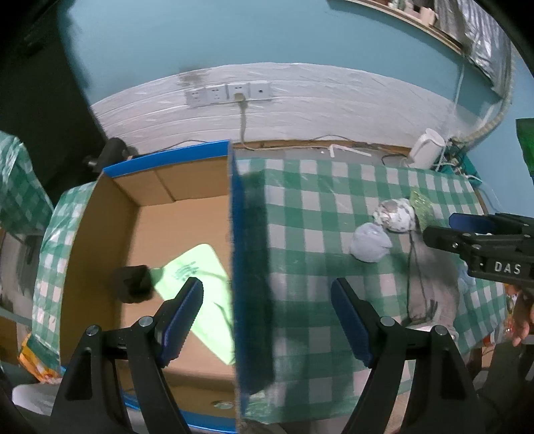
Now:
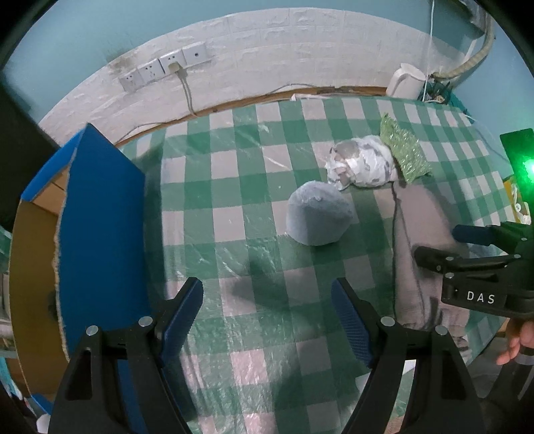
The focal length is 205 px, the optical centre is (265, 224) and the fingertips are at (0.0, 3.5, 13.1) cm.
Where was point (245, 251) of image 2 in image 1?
[323, 260]
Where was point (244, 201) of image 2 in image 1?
[323, 228]
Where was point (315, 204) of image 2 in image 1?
[373, 236]
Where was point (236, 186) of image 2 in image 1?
[318, 217]
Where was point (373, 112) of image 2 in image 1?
[404, 180]
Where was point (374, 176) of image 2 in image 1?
[402, 226]
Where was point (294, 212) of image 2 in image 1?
[358, 240]
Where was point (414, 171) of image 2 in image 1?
[426, 224]
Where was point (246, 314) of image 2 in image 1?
[322, 301]
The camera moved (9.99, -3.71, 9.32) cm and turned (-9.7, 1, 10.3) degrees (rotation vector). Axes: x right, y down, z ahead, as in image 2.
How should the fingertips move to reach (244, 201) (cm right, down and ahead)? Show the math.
In image 1: (323, 228)
Lens distortion: small
With the camera's turn undone = (323, 228) rotated by (9.7, -1, -10.3) degrees = (317, 183)
Shift in x = 317 - 244 = 73 px
Pixels from centre = 317 - 265 = 52 px
Depth = (focal length * move right - pixels from centre * move ahead) / shift = (205 * 9.99 - 52 * 9.32) / 73 = (2047.95 - 484.64) / 73 = 1563.31 / 73 = 21.4 cm
Right of the camera = (x - centre x) * depth / focal length = (244 - 265) * 21.4 / 205 = -2.2 cm
Down from the camera = (y - centre y) * depth / focal length = (201 - 224) * 21.4 / 205 = -2.4 cm
From the fingertips = (right, down, depth) - fingertips = (-2.2, -2.4, 21.4) - (0.0, 3.5, 13.1) = (-2.2, -5.9, 8.3) cm
Between the fingers? no
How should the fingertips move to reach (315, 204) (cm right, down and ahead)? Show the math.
In image 1: (373, 236)
Lens distortion: too large to triangulate
Depth ≈ 16.1 cm
Right of the camera = (x - centre x) * depth / focal length = (315 - 265) * 16.1 / 205 = 3.9 cm
Down from the camera = (y - centre y) * depth / focal length = (204 - 224) * 16.1 / 205 = -1.6 cm
From the fingertips = (right, down, depth) - fingertips = (3.9, -1.6, 16.1) - (0.0, 3.5, 13.1) = (3.9, -5.1, 3.0) cm
Between the fingers? no
